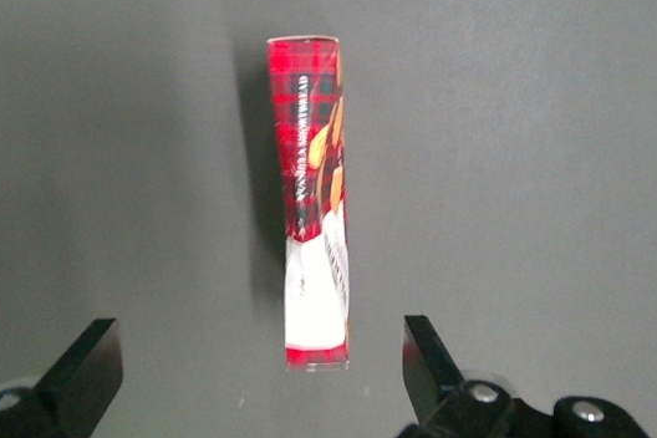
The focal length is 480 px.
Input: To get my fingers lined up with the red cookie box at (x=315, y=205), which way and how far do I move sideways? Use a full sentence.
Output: The sideways correction needed to align the end effector with the red cookie box at (x=315, y=205) is 2.6 cm to the right.
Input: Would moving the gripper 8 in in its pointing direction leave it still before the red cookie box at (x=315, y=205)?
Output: No.
